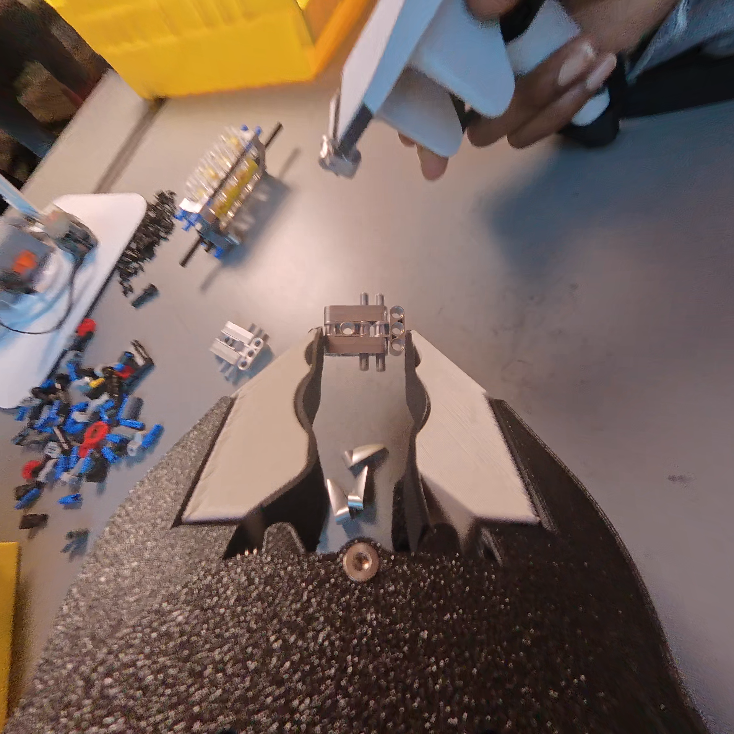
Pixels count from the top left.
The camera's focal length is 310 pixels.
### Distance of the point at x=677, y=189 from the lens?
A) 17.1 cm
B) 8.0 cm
A)

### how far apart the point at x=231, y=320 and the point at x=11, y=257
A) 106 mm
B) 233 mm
B)

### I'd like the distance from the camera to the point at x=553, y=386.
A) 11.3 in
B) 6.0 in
B)

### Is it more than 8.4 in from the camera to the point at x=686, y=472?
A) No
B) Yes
A)

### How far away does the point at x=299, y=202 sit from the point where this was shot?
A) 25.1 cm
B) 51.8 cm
A)

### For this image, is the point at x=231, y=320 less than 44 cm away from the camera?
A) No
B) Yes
B)

